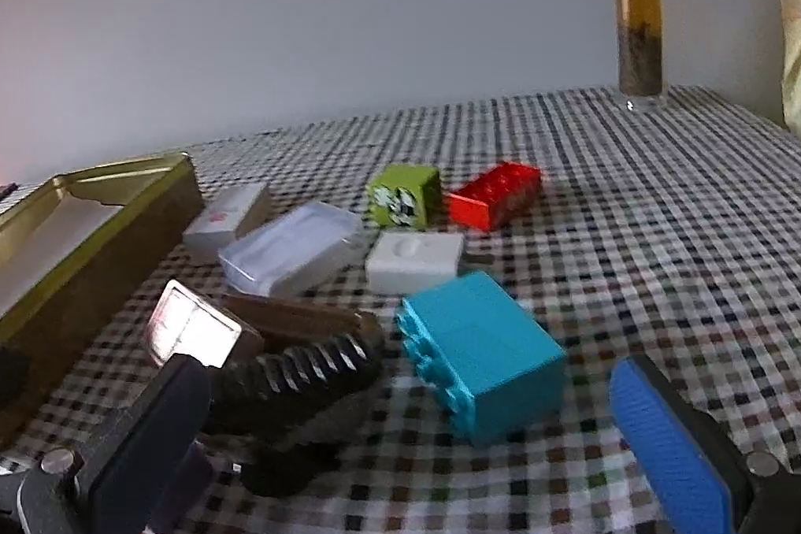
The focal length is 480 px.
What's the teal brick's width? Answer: 5 centimetres
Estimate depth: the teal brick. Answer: 16 centimetres
